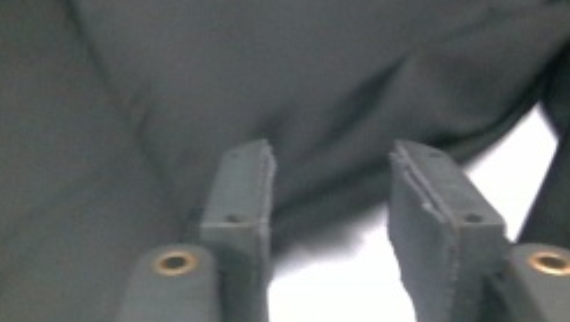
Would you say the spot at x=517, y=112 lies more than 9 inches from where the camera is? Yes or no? no
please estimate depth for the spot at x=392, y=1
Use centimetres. 17.8 centimetres
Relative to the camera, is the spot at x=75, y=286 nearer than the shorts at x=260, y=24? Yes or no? yes
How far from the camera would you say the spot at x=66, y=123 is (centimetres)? 17.1 centimetres
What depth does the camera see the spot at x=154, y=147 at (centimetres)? 16.0 centimetres
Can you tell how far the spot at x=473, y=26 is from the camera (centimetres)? 16.7 centimetres
